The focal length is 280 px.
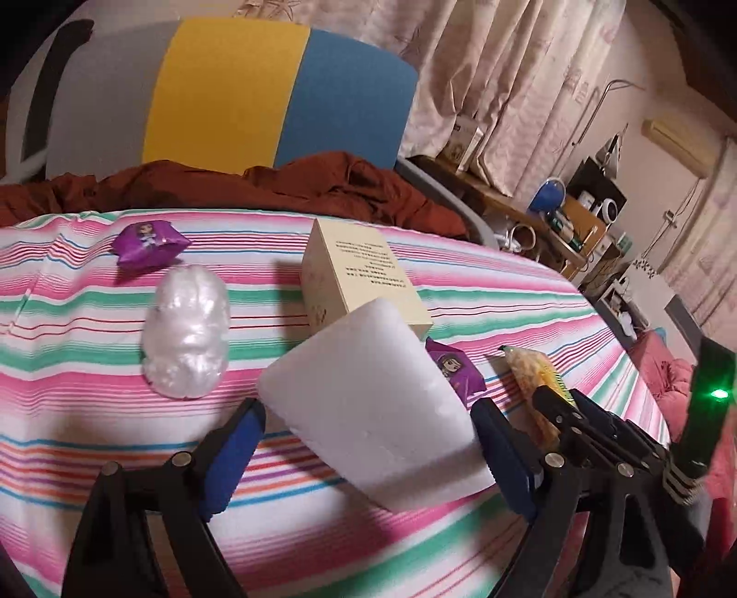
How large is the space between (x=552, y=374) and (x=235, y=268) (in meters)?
0.259

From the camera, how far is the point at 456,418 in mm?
89

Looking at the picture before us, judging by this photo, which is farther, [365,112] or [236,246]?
[365,112]

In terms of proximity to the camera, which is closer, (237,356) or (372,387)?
(372,387)

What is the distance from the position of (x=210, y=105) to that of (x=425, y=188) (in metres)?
0.622

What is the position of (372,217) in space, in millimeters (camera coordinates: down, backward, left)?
(-181, -472, -12)

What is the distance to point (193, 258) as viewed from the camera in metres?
0.180

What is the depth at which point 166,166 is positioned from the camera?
209mm

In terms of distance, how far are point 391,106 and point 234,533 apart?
3.148ft

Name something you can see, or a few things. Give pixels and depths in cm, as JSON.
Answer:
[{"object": "cream box", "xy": [364, 276], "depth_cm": 15.1}, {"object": "white foam block", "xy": [369, 414], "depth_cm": 9.1}, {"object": "brown garment", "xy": [277, 184], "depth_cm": 36.1}]

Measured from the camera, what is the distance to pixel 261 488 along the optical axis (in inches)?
4.02

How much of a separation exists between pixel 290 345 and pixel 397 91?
34.68 inches

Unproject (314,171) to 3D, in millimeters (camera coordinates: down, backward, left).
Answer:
(-232, -390, 79)

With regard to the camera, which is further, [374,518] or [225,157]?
[225,157]

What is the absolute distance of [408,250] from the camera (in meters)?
0.305

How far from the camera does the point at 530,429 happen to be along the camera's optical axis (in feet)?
0.604

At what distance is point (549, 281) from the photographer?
0.462 metres

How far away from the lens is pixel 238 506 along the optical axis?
9.2cm
